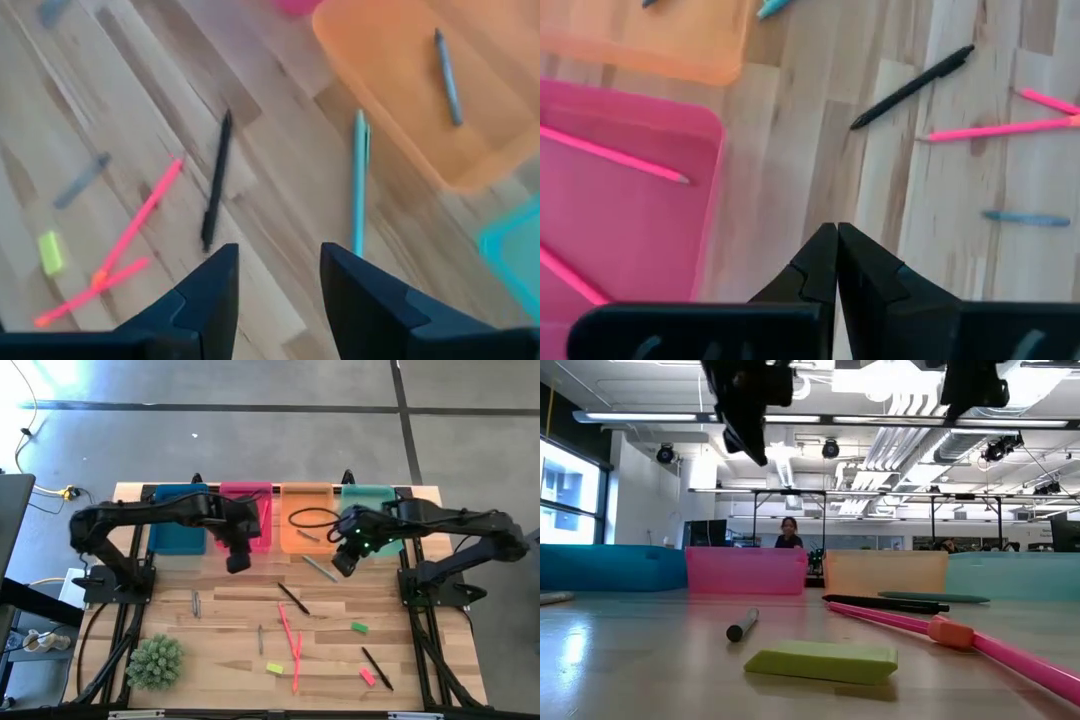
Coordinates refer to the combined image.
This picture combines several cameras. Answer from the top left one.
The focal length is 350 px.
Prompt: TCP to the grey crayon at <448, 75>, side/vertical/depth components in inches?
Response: Travel 6.4 inches right, 1.9 inches up and 9.0 inches forward.

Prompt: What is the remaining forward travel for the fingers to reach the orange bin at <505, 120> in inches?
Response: 8.3 inches along the approach axis.

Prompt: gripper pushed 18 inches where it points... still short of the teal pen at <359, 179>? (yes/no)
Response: No.

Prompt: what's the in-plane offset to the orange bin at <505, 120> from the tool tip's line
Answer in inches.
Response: It needs 8.2 inches right and 0.5 inches up.

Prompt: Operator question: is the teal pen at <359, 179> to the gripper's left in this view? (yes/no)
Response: No.

